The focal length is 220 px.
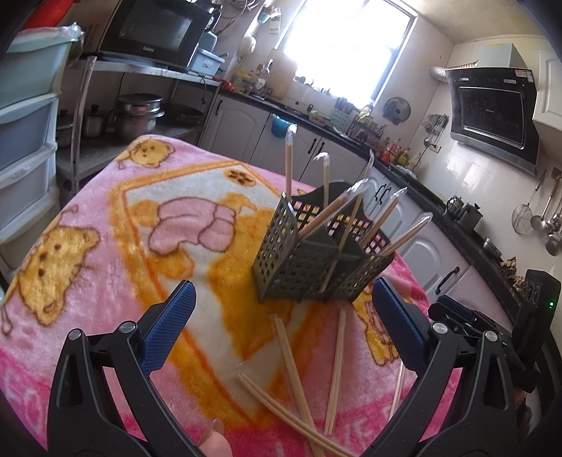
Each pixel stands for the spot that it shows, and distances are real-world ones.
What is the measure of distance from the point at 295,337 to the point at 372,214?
118.0 centimetres

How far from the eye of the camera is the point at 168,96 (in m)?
1.282

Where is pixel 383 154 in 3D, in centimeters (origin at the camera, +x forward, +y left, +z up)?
(170.9, -92.0, 61.7)

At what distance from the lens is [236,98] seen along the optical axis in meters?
1.366

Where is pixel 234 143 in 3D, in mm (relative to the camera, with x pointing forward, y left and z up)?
(1542, 347, 610)

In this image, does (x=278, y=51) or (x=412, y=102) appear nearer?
(x=278, y=51)

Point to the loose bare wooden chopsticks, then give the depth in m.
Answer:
(296, 380), 0.188 m

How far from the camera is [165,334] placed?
74mm

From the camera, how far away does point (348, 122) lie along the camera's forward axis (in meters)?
1.878

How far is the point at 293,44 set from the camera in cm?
161.5

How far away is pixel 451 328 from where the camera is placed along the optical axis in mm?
140

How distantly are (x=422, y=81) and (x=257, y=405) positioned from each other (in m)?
2.699

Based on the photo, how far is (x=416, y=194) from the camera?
89.8 cm

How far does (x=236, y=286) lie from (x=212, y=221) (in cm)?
13.6

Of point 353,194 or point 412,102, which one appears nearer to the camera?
point 353,194

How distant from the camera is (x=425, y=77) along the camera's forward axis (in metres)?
1.530

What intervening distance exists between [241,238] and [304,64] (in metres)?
2.125

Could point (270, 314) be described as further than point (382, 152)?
No
